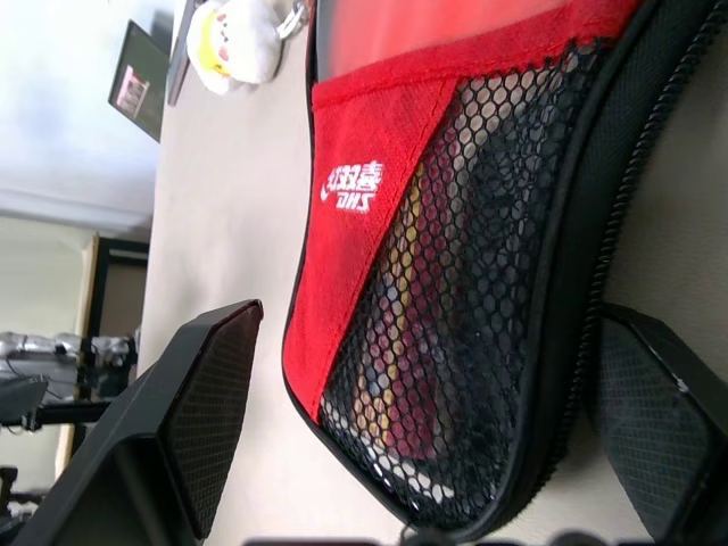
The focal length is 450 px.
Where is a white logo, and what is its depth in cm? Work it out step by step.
Position in the image: (353, 182)
Opposite edges: (346, 209), (355, 165)
Apparent size = √((355 − 346)² + (209 − 165)²) = 45 px
True size ≈ 1.4 cm
Depth = focal length × true size ÷ apparent size = 450 × 1.4 ÷ 45 = 14.0 cm
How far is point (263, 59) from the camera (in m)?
0.287
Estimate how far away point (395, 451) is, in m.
0.109
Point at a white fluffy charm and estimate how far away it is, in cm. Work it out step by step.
Position in the image: (233, 39)
Opposite edges: (187, 47), (281, 47)
Apparent size = 281 − 187 = 94 px
True size ≈ 6.3 cm
Depth = focal length × true size ÷ apparent size = 450 × 6.3 ÷ 94 = 30.2 cm
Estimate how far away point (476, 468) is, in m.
0.088
